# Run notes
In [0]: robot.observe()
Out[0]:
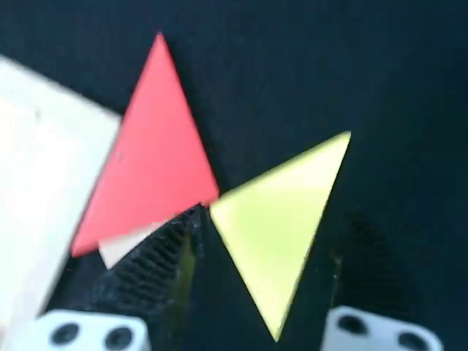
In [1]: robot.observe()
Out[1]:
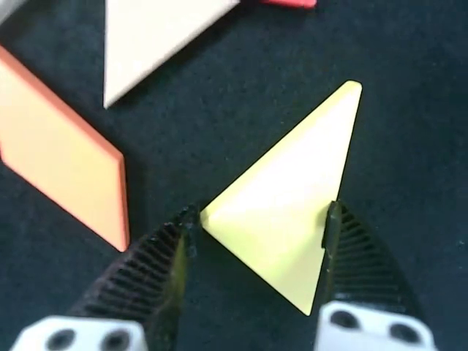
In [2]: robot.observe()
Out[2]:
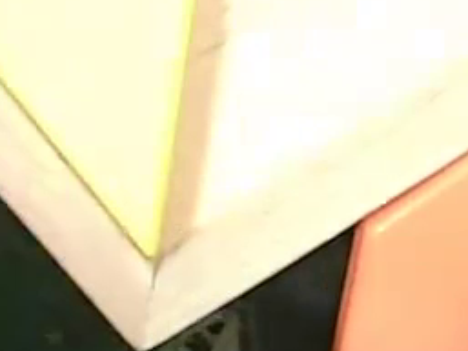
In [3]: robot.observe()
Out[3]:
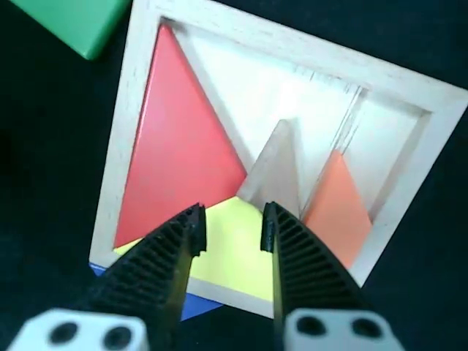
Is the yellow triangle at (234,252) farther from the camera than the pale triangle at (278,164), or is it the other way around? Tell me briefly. Probably the yellow triangle.
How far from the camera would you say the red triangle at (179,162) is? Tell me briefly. The camera is 138 mm from the red triangle at (179,162).
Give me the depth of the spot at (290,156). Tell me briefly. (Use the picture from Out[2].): About 118 mm.
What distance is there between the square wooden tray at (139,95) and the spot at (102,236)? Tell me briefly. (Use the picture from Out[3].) Roughly 68 mm in a straight line.
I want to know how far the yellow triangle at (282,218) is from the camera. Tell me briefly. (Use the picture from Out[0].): It's 150 mm away.
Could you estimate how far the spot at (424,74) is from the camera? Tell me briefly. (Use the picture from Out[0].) The camera is 147 mm from the spot at (424,74).
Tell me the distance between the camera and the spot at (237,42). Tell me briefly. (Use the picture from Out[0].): That's 139 mm.
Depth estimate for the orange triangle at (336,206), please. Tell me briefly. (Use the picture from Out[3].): About 139 mm from the camera.
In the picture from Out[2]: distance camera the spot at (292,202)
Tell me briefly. Estimated at 119 mm.
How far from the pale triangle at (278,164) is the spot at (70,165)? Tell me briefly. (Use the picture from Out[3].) It's about 91 mm.
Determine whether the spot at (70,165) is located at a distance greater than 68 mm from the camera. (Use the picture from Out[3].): Yes.
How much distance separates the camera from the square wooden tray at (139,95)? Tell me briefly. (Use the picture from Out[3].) I'd say 127 mm.
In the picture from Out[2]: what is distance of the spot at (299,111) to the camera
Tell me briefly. It's about 116 mm away.
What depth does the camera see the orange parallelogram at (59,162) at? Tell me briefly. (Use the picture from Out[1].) Its depth is about 106 mm.
